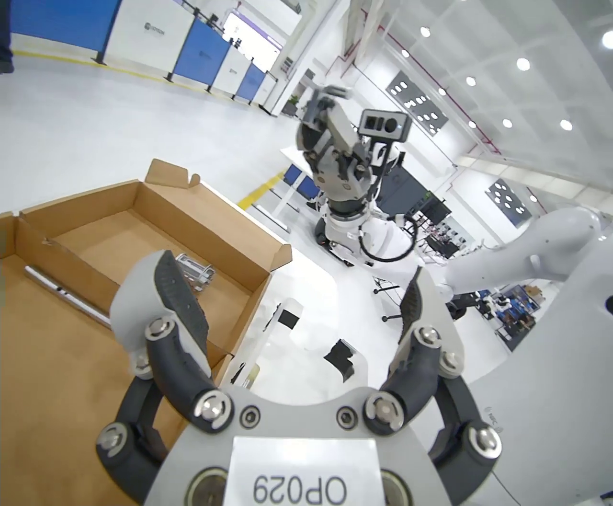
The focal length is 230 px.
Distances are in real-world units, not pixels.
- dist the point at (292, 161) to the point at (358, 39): 5.98 metres
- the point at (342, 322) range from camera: 1.93 metres
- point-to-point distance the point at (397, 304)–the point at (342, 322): 1.40 metres
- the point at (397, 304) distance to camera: 2.98 metres
